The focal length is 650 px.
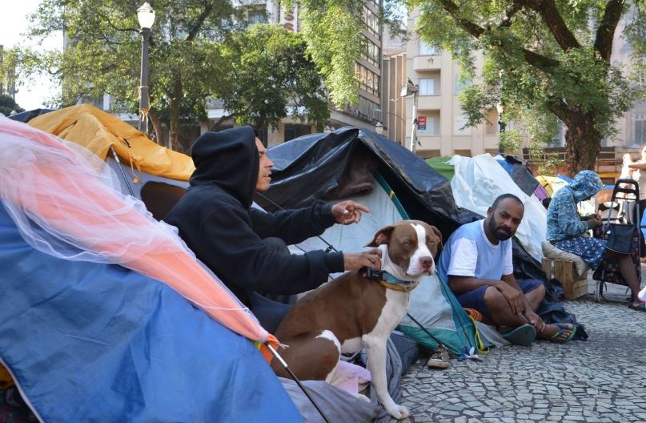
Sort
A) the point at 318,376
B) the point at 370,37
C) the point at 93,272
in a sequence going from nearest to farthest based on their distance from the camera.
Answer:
the point at 93,272 → the point at 318,376 → the point at 370,37

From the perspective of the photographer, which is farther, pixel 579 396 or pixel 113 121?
pixel 113 121

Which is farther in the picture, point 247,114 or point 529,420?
point 247,114

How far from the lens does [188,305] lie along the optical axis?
249cm

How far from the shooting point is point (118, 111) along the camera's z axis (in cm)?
2666

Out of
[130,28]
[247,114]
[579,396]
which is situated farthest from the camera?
[247,114]

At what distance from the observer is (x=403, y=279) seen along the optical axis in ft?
11.3

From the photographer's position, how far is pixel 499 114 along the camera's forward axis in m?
15.9

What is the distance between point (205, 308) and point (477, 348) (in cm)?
308

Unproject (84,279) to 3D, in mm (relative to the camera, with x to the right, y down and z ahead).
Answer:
(-864, 245, 2357)

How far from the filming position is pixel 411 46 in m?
45.2

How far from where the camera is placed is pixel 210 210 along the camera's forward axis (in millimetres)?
2854

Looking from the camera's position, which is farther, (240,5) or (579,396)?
(240,5)

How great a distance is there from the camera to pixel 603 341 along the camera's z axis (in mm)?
5609

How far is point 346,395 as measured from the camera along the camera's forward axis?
3.12 metres

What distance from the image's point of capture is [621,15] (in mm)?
13500

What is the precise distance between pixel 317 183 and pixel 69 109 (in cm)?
265

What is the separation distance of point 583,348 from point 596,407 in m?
1.65

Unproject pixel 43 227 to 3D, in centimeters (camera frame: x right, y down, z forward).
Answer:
(-102, 6, 237)

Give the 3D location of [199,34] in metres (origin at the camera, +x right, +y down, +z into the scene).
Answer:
(-4.06, -5.81, 21.44)

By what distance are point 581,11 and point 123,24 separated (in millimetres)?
13240

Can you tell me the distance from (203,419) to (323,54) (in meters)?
14.6

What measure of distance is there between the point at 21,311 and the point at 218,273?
0.91 metres
